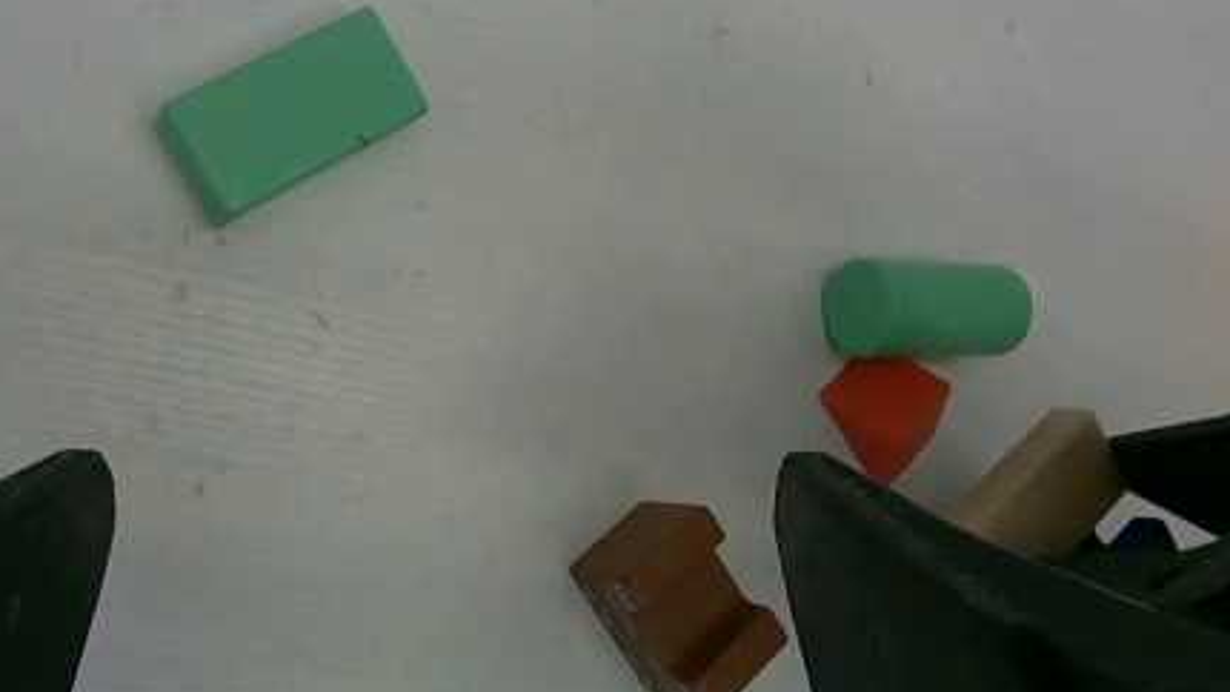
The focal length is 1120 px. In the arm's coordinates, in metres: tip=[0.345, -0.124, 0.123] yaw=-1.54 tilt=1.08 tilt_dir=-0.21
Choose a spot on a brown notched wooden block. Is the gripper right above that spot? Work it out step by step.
Brown notched wooden block: at (653, 579)
Where the gripper would land: (233, 540)
Offset right in the picture ≈ 0.099 m
Offset up in the picture ≈ -0.009 m
Picture right, in the arm's axes = (cos(yaw), sin(yaw)) = (cos(-1.54), sin(-1.54)) = (0.031, -1.000)
Picture up, in the arm's axes = (-sin(yaw), cos(yaw)) = (1.000, 0.031)
Move = offset right × picture right + offset up × picture up = 0.099 × (0.031, -1.000) + (-0.009) × (1.000, 0.031) = (-0.006, -0.099) m
New position = tip + move = (0.345, -0.124) + (-0.006, -0.099) = (0.339, -0.223) m
Length of the move = √((-0.006)² + (-0.099)²) = 0.099 m
Lined up (within 0.02 m)? 0.099 ≥ 0.02, so no
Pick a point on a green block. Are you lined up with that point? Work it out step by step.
Green block: at (258, 130)
Where the gripper would land: (233, 540)
Offset right in the picture ≈ -0.002 m
Offset up in the picture ≈ 0.093 m
Picture right, in the arm's axes = (cos(yaw), sin(yaw)) = (cos(-1.54), sin(-1.54)) = (0.031, -1.000)
Picture up, in the arm's axes = (-sin(yaw), cos(yaw)) = (1.000, 0.031)
Move = offset right × picture right + offset up × picture up = -0.002 × (0.031, -1.000) + 0.093 × (1.000, 0.031) = (0.093, 0.005) m
New position = tip + move = (0.345, -0.124) + (0.093, 0.005) = (0.438, -0.119) m
Length of the move = √(0.093² + 0.005²) = 0.093 m
Lined up (within 0.02 m)? 0.093 ≥ 0.02, so no
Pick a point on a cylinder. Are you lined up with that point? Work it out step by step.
Cylinder: at (888, 307)
Where the gripper would land: (233, 540)
Offset right in the picture ≈ 0.178 m
Offset up in the picture ≈ 0.067 m
Picture right, in the arm's axes = (cos(yaw), sin(yaw)) = (cos(-1.54), sin(-1.54)) = (0.031, -1.000)
Picture up, in the arm's axes = (-sin(yaw), cos(yaw)) = (1.000, 0.031)
Move = offset right × picture right + offset up × picture up = 0.178 × (0.031, -1.000) + 0.067 × (1.000, 0.031) = (0.073, -0.176) m
New position = tip + move = (0.345, -0.124) + (0.073, -0.176) = (0.418, -0.300) m
Length of the move = √(0.073² + (-0.176)²) = 0.191 m
Lined up (within 0.02 m)? 0.191 ≥ 0.02, so no
